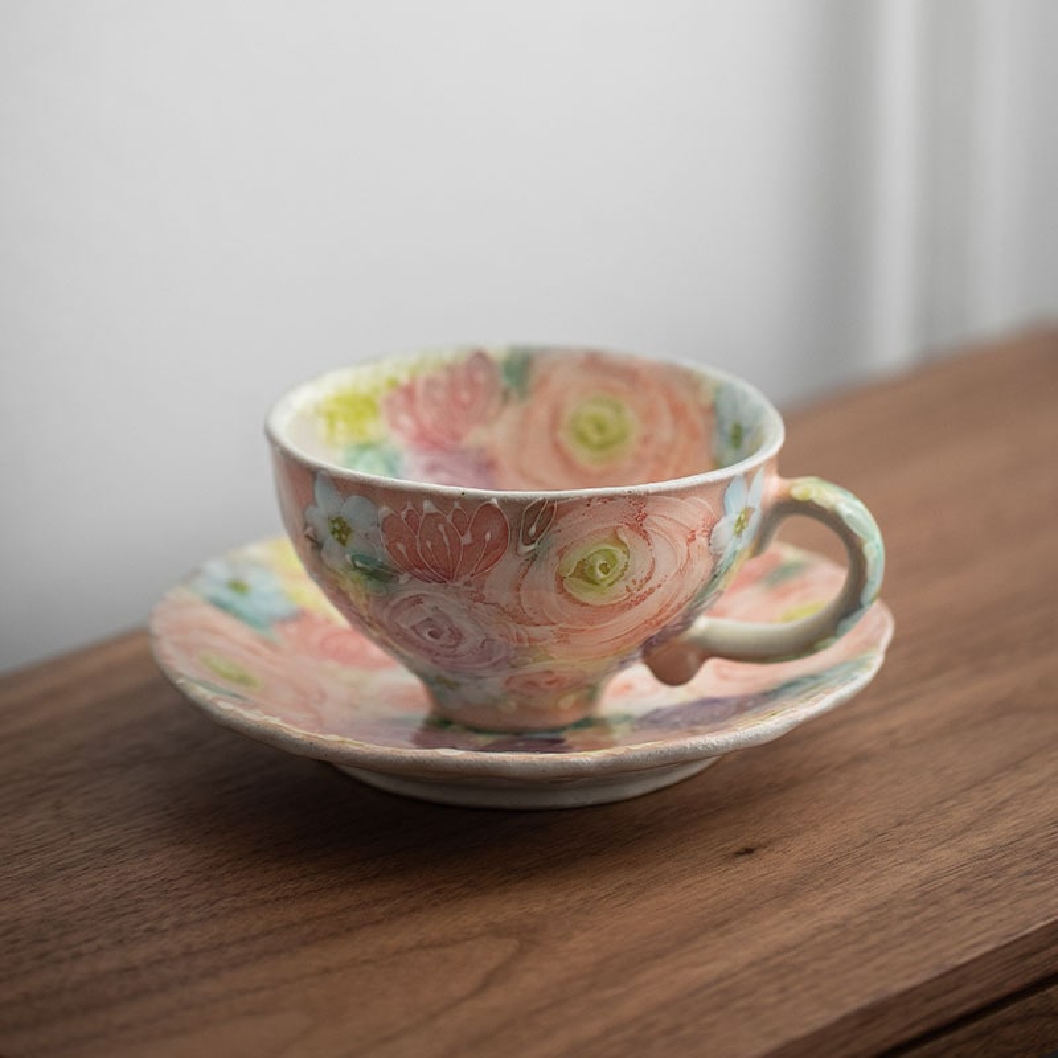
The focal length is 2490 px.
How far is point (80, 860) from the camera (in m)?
0.474
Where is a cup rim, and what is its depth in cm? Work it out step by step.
Location: (534, 493)
Edges: (265, 426), (784, 430)
Size in pixels = √((784 - 265)² + (430 - 426)²) = 519 px
True size ≈ 10.2 cm
Distance from the camera = focal length × true size / size in pixels = 2490 × 10.2 / 519 = 48.9 cm
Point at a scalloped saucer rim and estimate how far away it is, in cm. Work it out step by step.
Location: (561, 763)
Edges: (191, 700), (878, 668)
Size in pixels = √((878 - 191)² + (700 - 668)²) = 688 px
True size ≈ 12.9 cm
Distance from the camera = focal length × true size / size in pixels = 2490 × 12.9 / 688 = 46.7 cm
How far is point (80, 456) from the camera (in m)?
0.622
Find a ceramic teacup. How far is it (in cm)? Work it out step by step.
Location: (548, 521)
Edges: (278, 489), (881, 558)
Size in pixels = √((881 - 278)² + (558 - 489)²) = 607 px
True size ≈ 11.7 cm
Distance from the camera = focal length × true size / size in pixels = 2490 × 11.7 / 607 = 48.0 cm
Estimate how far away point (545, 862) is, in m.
0.468
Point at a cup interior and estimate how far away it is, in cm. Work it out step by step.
Location: (527, 418)
Edges: (273, 418), (780, 422)
Size in pixels = √((780 - 273)² + (422 - 418)²) = 507 px
True size ≈ 11.1 cm
Distance from the camera = focal length × true size / size in pixels = 2490 × 11.1 / 507 = 54.5 cm
